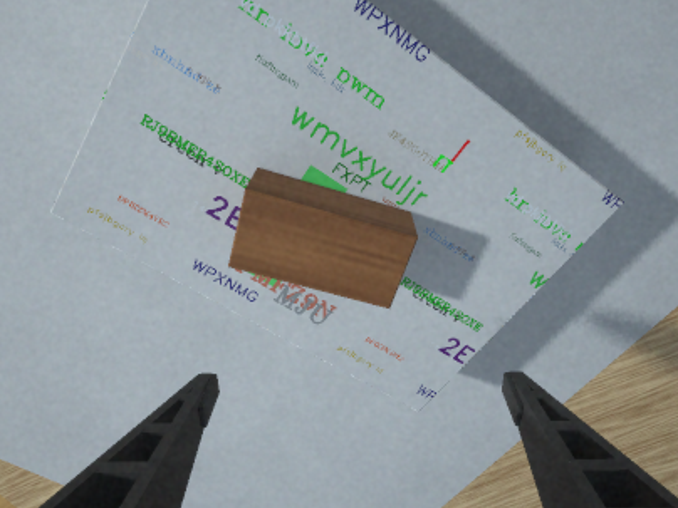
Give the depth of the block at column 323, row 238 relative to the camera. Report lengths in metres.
around 0.19 m
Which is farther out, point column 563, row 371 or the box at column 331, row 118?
point column 563, row 371
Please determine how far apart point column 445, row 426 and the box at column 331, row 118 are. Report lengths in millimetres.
around 231 mm
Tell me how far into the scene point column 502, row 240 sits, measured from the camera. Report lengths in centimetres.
around 22 cm
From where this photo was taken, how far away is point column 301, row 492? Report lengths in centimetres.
around 37 cm
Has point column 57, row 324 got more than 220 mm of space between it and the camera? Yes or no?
yes
